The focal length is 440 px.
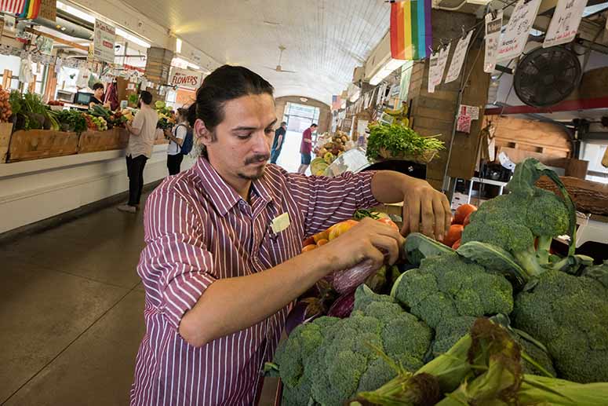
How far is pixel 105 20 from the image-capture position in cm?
959

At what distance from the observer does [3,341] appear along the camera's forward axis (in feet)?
9.32

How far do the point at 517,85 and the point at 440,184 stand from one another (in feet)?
4.55

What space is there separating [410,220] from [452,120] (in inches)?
163

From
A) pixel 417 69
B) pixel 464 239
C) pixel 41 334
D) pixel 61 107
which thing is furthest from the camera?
pixel 61 107

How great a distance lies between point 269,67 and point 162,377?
758 inches

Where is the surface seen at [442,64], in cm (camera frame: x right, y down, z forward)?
(122, -122, 395)

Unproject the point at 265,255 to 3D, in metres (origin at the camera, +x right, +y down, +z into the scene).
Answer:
(-0.12, 0.17, 1.45)

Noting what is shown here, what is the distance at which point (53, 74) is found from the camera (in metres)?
15.2

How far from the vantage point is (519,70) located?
4203 millimetres

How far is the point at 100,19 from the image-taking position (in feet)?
31.6

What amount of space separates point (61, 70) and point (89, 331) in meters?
17.8

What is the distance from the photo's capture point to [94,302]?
3.61 m

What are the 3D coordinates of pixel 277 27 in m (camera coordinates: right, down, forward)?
(-0.74, -4.88, 12.42)

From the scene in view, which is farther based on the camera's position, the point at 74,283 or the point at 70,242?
the point at 70,242

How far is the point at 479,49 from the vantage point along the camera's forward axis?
4.49 meters

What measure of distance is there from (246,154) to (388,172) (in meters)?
0.63

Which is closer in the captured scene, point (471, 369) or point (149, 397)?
point (471, 369)

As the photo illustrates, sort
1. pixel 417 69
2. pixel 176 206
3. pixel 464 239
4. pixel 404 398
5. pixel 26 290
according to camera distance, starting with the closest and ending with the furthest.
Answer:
pixel 404 398 < pixel 464 239 < pixel 176 206 < pixel 26 290 < pixel 417 69

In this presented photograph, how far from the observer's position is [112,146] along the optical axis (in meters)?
6.82

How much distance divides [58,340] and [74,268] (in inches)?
53.2

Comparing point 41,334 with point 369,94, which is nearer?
point 41,334

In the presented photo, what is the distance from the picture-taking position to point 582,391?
55 cm
